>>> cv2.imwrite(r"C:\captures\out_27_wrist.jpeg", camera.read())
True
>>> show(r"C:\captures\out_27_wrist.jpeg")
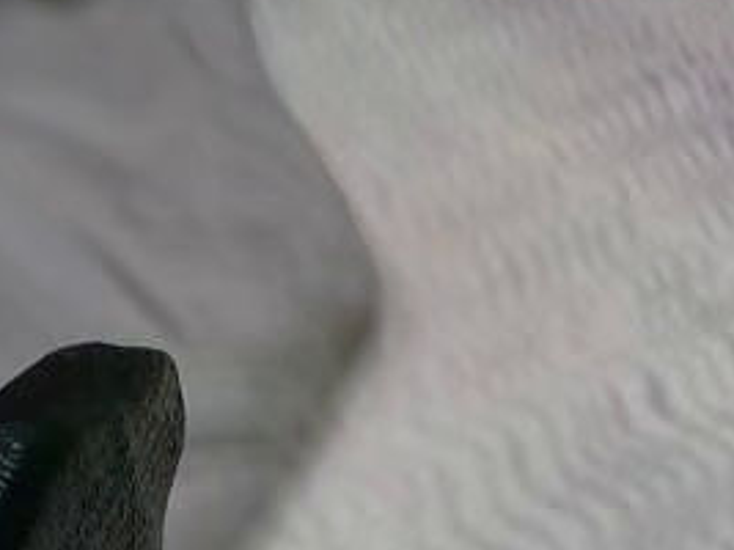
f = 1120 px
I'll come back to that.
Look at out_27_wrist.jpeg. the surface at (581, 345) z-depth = 23 inches.
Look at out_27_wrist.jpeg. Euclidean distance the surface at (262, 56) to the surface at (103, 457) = 35 inches.
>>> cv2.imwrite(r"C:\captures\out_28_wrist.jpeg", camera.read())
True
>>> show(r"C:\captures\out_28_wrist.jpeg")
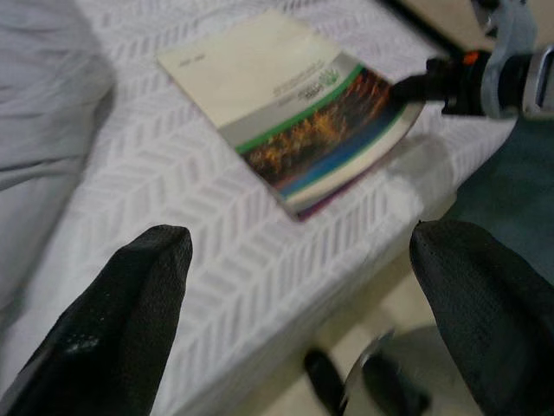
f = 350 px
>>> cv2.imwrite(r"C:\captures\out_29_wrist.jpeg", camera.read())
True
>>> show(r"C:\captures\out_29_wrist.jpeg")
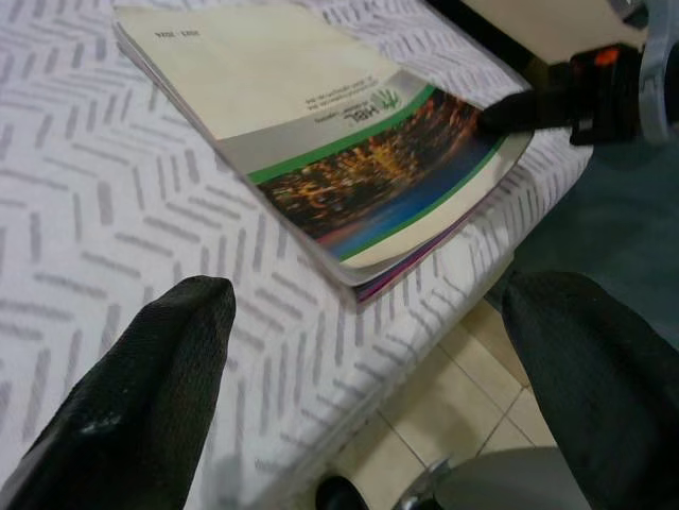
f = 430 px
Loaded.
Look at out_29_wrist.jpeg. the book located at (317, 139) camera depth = 11 inches.
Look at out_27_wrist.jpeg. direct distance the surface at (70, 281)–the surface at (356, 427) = 9 inches.
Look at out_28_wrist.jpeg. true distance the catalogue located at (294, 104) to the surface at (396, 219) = 7 inches.
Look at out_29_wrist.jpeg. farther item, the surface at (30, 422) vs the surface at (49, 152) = The surface at (49, 152).
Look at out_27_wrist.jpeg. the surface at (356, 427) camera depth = 22 inches.
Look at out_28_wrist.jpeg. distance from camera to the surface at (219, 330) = 11 inches.
